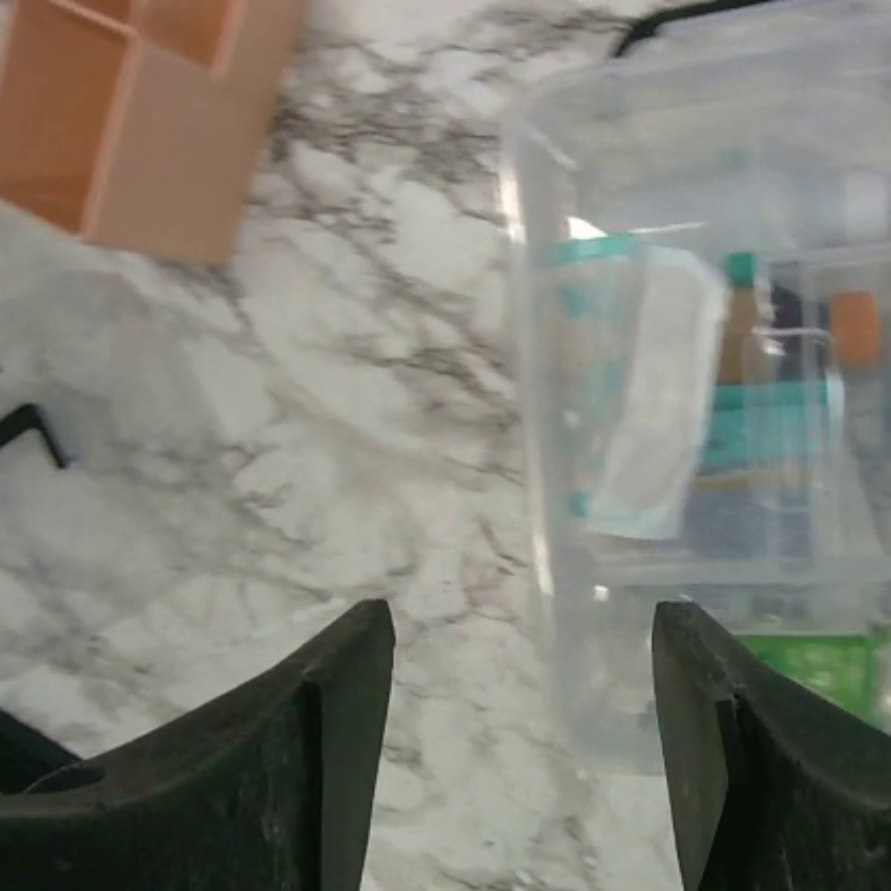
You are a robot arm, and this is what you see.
Prompt: If the robot finishes with the medicine kit lid at (813, 231) and moves on to the black handle at (22, 417), is its sideways motion in the image to the left or right?
Response: left

Prompt: Suppose the medicine kit lid at (813, 231) leans over sideways onto the black handle at (22, 417). Which side of the medicine kit lid at (813, 231) should be propped, right or left, camera's view?
Response: left

Prompt: Moving your eyes upward from the bottom of the picture, which do you hit first: the medicine kit lid at (813, 231) or the black handle at (22, 417)?
Response: the black handle

